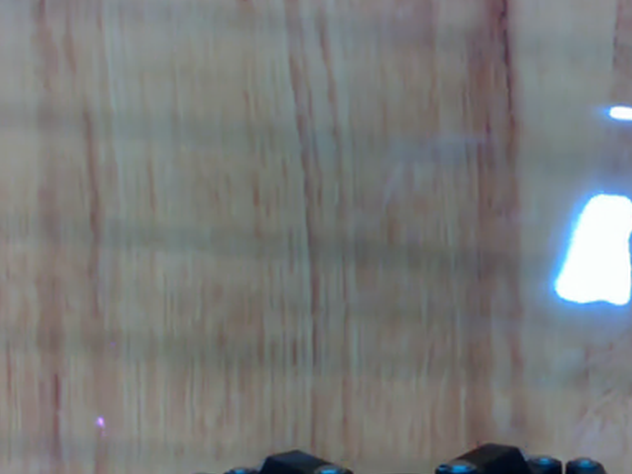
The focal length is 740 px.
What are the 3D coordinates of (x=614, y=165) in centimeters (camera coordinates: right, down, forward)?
(10.9, -2.6, 26.4)

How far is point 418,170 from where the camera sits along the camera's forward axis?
27.1cm

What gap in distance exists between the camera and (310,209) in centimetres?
27.5

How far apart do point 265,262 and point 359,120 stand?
0.204 feet

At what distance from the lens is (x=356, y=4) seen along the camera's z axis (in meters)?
0.27

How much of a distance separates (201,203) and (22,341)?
0.08 meters

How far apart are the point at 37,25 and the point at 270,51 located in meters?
0.08

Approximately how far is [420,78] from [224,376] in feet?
0.43

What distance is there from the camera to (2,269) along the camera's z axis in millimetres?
285

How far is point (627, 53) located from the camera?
26.3cm

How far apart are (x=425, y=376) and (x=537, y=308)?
0.160ft

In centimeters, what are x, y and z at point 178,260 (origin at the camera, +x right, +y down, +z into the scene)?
(-5.0, 0.9, 28.0)

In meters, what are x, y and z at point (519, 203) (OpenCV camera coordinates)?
(0.074, -0.013, 0.268)

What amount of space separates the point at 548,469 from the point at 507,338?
118mm

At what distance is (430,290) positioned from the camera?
271 mm

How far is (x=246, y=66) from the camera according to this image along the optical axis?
0.904 feet

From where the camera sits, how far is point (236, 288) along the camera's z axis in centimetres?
27.8

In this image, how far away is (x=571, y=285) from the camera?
26.6 centimetres
